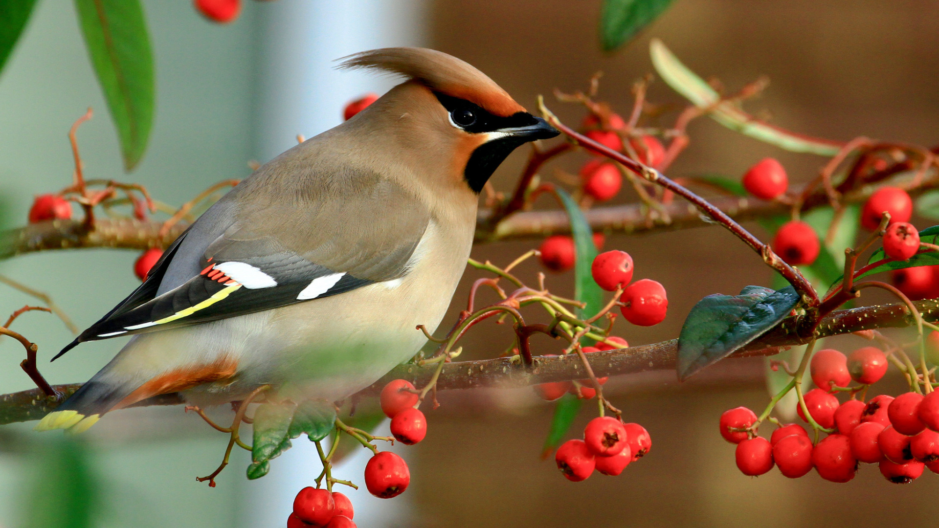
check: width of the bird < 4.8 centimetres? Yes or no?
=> No.
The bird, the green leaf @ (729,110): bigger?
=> bird
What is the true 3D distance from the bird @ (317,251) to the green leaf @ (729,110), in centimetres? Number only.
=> 16.7
